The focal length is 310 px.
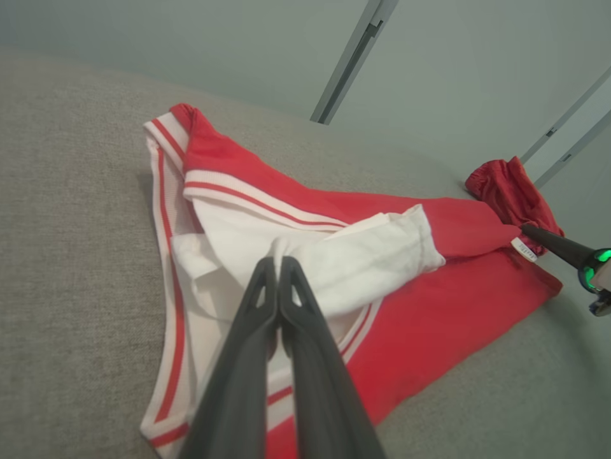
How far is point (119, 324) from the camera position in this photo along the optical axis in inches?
4.76

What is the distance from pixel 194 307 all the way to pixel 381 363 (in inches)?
3.92

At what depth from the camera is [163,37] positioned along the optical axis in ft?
1.779

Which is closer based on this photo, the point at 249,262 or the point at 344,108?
the point at 249,262

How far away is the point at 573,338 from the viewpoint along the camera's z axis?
13.07 inches

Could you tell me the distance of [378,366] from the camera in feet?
0.522

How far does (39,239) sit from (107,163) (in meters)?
0.068

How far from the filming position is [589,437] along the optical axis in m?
0.249

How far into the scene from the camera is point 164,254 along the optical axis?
152mm

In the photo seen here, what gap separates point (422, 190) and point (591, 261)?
185mm

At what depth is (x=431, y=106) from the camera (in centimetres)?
93.7

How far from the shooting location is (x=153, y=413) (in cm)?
10.5

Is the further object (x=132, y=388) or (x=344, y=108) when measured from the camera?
(x=344, y=108)

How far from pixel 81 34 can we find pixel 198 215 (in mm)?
564

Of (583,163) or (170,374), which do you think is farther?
(583,163)

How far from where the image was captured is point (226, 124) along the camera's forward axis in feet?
0.953

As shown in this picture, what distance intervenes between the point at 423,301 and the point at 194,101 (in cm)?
27.1

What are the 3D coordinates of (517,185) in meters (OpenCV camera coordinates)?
(0.308, -0.063, 0.474)

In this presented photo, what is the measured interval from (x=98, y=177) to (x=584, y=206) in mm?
1444

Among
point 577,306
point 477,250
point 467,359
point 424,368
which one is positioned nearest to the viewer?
point 424,368

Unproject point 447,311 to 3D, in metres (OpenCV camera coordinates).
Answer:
(0.100, 0.058, 0.223)

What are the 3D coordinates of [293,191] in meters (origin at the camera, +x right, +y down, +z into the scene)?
(-0.008, -0.023, 0.192)

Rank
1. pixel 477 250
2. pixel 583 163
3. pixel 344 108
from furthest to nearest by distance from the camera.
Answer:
pixel 583 163, pixel 344 108, pixel 477 250
